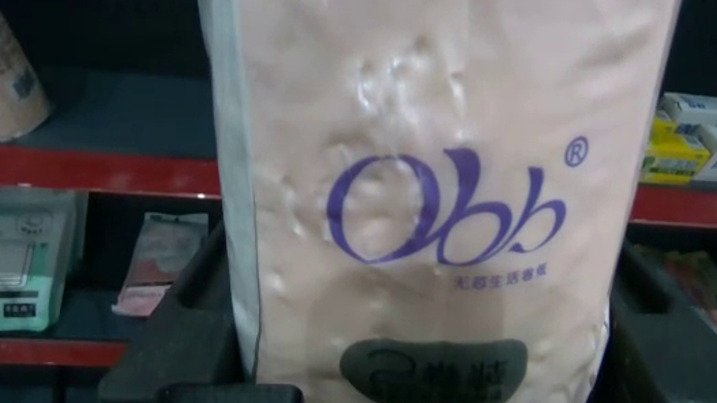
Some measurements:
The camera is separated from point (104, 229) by 875 millimetres.
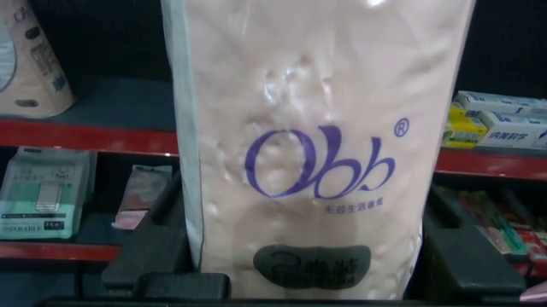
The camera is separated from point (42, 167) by 732 millimetres.
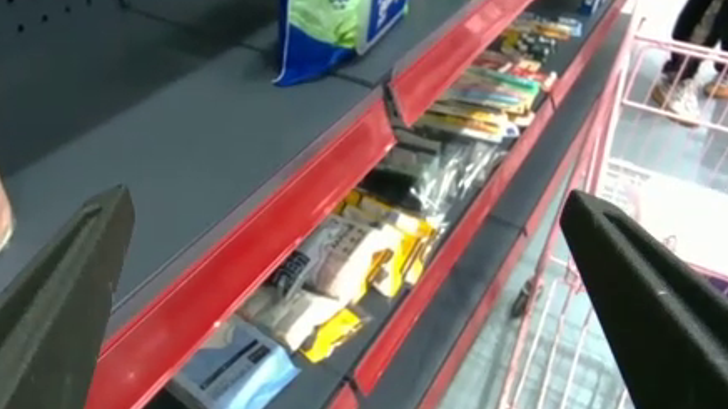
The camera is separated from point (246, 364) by 664 millimetres.
